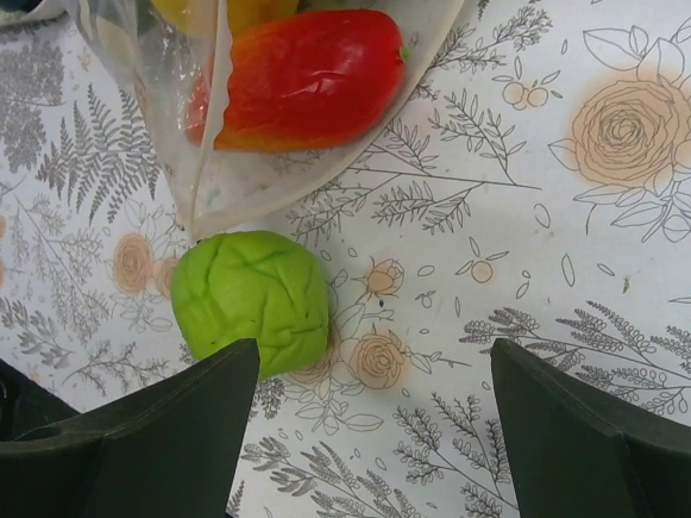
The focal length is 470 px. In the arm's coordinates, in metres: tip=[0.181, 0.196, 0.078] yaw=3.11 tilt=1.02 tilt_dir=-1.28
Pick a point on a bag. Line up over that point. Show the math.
Bag: pixel (222, 189)
Spot straight below the gripper: (444, 342)
Error right in the image ≈ -0.133 m
Error up in the image ≈ 0.086 m
Image right, in the arm's axes = (cos(yaw), sin(yaw)) = (cos(3.11), sin(3.11)) = (-1.000, 0.032)
Image up, in the arm's axes = (-sin(yaw), cos(yaw)) = (-0.032, -1.000)
Move = error right × image right + error up × image up = -0.133 × (-1.000, 0.032) + 0.086 × (-0.032, -1.000) = (0.130, -0.090) m
Goal = tip + move = (0.181, 0.196) + (0.130, -0.090) = (0.311, 0.106) m
Length of the move = √(0.130² + (-0.090)²) = 0.158 m
Lined up to begin with (within 0.02 m)? 0.158 ≥ 0.02, so no
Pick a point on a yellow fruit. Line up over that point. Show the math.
Yellow fruit: pixel (240, 17)
Spot straight below the gripper: (444, 342)
Error right in the image ≈ -0.077 m
Error up in the image ≈ 0.146 m
Image right, in the arm's axes = (cos(yaw), sin(yaw)) = (cos(3.11), sin(3.11)) = (-1.000, 0.032)
Image up, in the arm's axes = (-sin(yaw), cos(yaw)) = (-0.032, -1.000)
Move = error right × image right + error up × image up = -0.077 × (-1.000, 0.032) + 0.146 × (-0.032, -1.000) = (0.072, -0.148) m
Goal = tip + move = (0.181, 0.196) + (0.072, -0.148) = (0.253, 0.048) m
Length of the move = √(0.072² + (-0.148)²) = 0.165 m
Lined up to begin with (within 0.02 m)? 0.165 ≥ 0.02, so no
